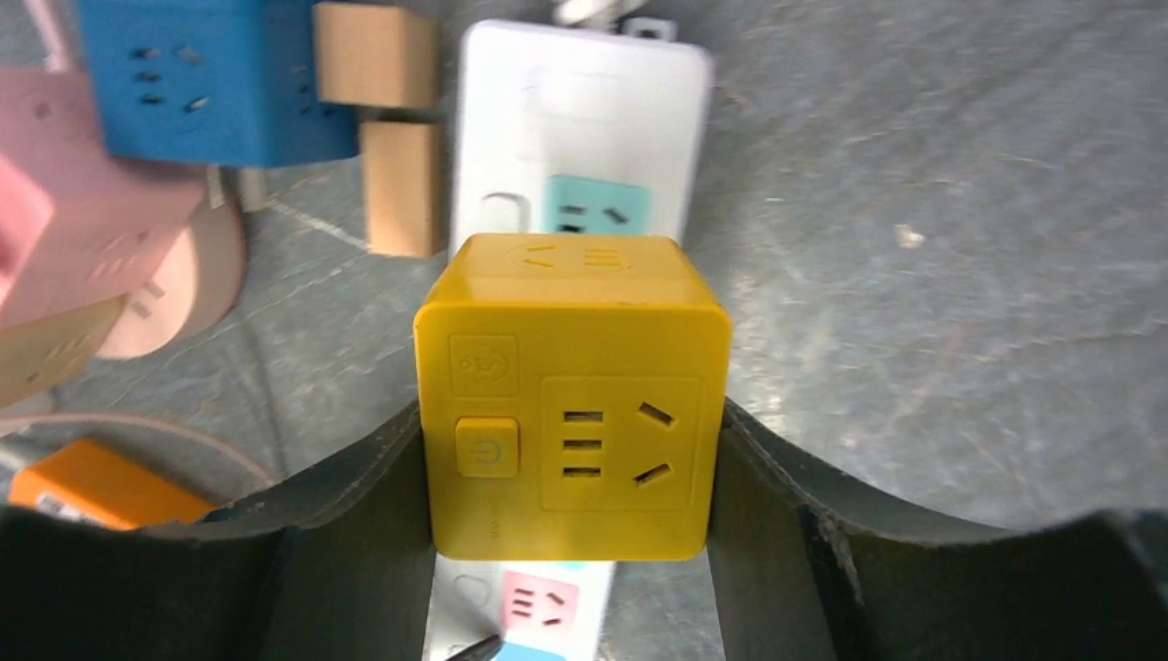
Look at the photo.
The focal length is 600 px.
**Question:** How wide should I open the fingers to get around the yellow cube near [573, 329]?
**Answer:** Just about 5.7 cm.

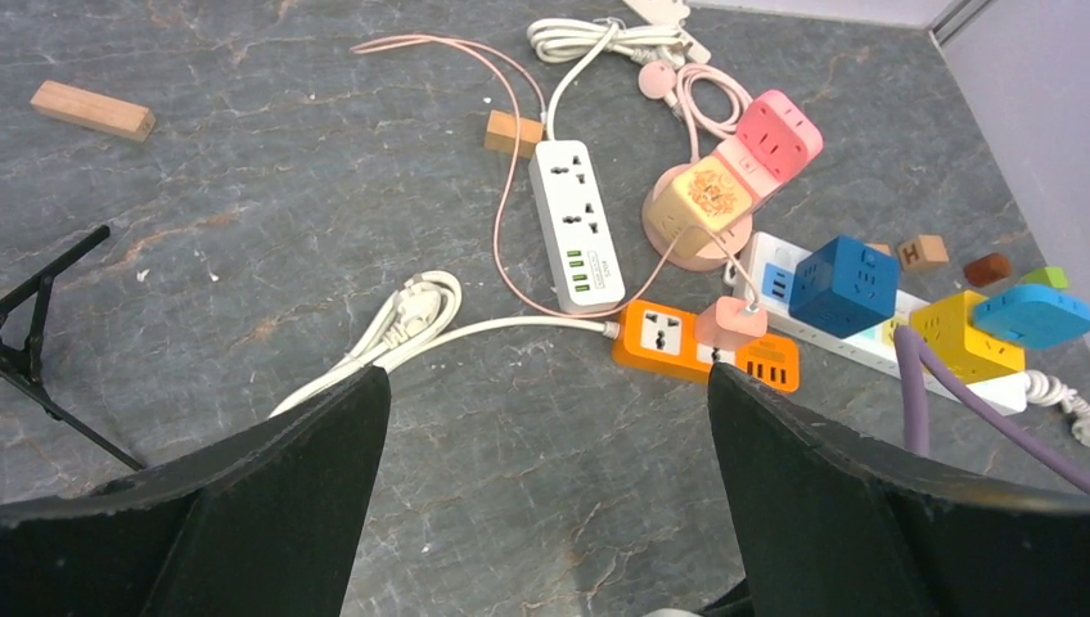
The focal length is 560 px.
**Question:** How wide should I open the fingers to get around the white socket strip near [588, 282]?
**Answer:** Just about 5.4 cm.

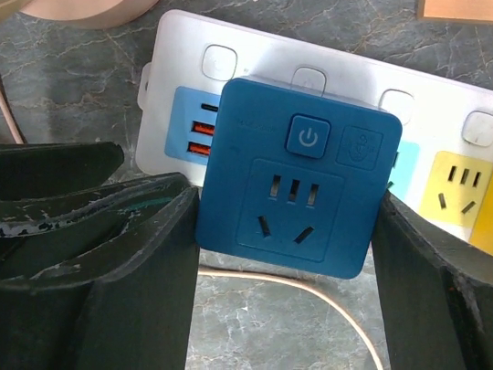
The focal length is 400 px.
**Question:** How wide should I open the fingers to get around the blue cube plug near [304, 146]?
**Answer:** Just about 5.7 cm.

